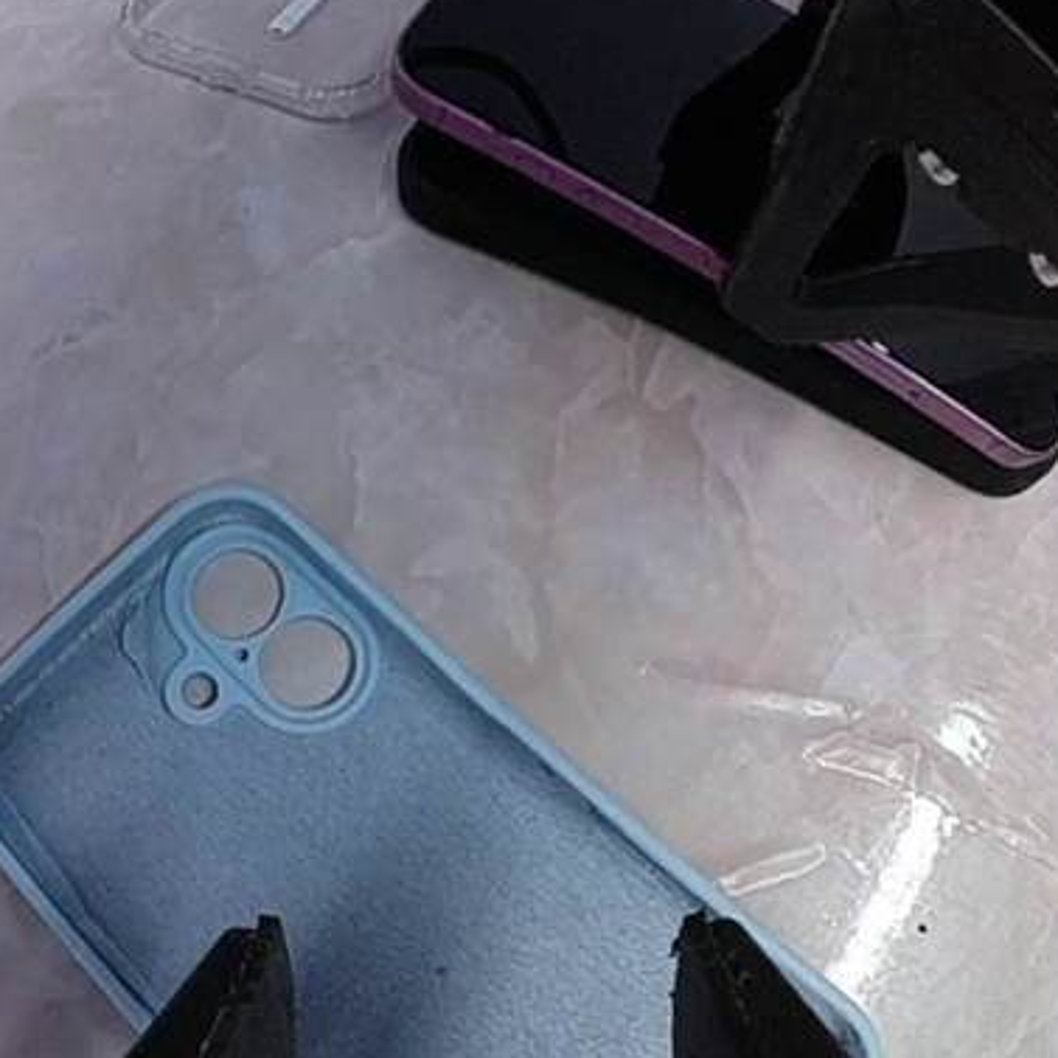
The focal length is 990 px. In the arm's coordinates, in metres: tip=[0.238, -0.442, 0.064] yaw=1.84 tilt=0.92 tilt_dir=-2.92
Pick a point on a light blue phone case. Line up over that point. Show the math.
Light blue phone case: pixel (481, 913)
Spot straight below the gripper: (462, 959)
Offset right in the image ≈ 0.003 m
Offset up in the image ≈ 0.007 m
Image right, in the arm's axes = (cos(yaw), sin(yaw)) = (cos(1.84), sin(1.84)) = (-0.266, 0.964)
Image up, in the arm's axes = (-sin(yaw), cos(yaw)) = (-0.964, -0.266)
Move = offset right · image right + offset up · image up = 0.003 · (-0.266, 0.964) + 0.007 · (-0.964, -0.266) = (-0.008, 0.001) m
Goal = tip + move = (0.238, -0.442) + (-0.008, 0.001) = (0.230, -0.441) m
Length of the move = √((-0.008)² + 0.001²) = 0.008 m
Lined up before moving (within 0.02 m)? 0.008 < 0.02, so yes
